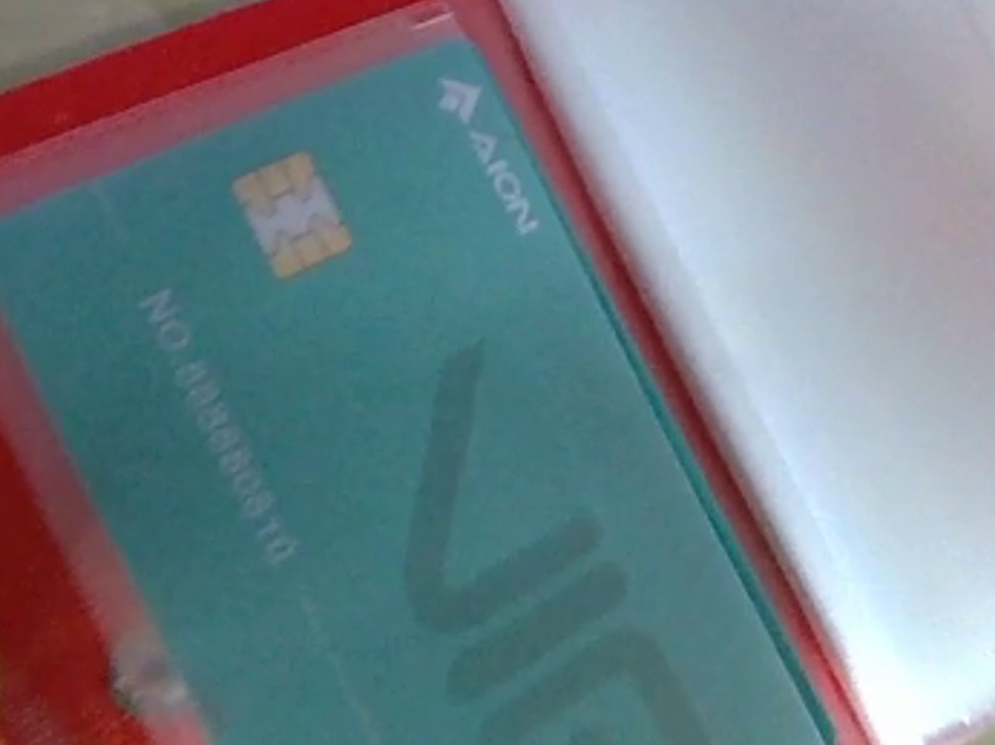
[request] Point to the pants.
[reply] no pants in this image
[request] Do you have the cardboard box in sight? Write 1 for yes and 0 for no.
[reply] 0
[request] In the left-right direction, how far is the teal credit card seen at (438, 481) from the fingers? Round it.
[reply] 0.01 meters left
